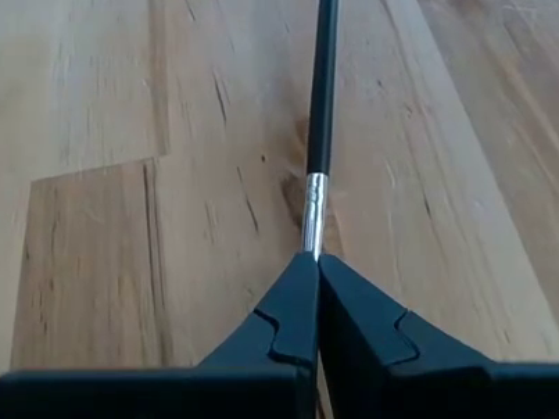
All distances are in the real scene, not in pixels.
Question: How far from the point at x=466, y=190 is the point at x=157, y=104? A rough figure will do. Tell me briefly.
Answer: They're about 10cm apart.

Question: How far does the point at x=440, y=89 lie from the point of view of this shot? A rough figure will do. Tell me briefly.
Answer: Approximately 13cm.

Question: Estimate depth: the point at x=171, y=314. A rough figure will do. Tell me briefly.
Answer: Close to 11cm.

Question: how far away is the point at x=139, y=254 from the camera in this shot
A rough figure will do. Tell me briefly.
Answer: The point at x=139, y=254 sits about 12cm away.

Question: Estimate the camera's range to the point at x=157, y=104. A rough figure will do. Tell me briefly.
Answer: Looks like 14cm.

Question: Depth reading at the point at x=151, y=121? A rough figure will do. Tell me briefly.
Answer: 14cm or so.

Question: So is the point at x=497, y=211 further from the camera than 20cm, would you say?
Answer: No.

